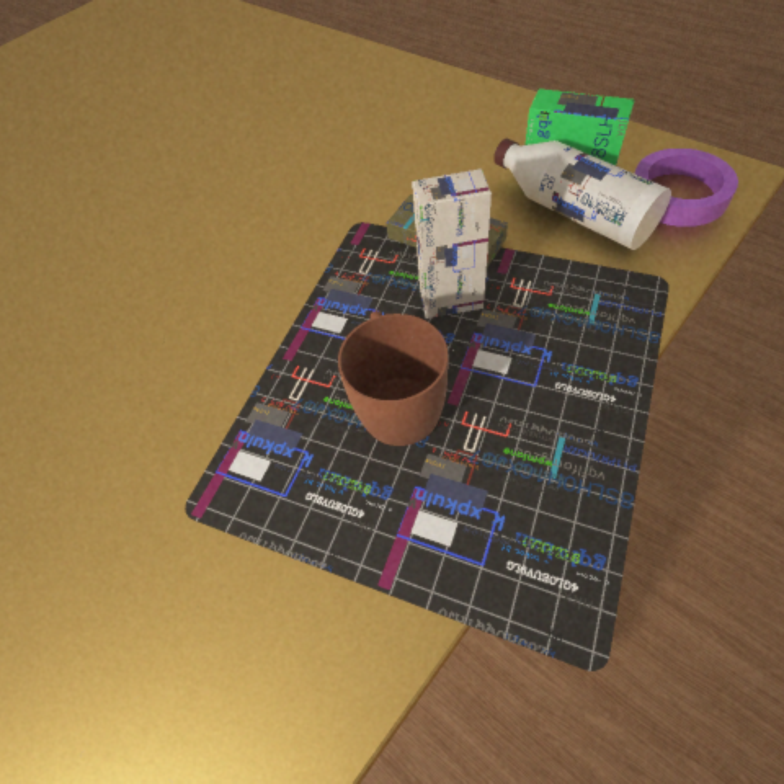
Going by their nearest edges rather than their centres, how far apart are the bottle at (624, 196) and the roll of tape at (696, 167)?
1 centimetre

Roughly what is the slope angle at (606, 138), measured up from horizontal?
90 degrees

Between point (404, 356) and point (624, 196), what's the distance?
27 centimetres

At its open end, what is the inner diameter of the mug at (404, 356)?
8 centimetres

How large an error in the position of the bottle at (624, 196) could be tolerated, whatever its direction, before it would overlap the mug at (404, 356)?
24 centimetres

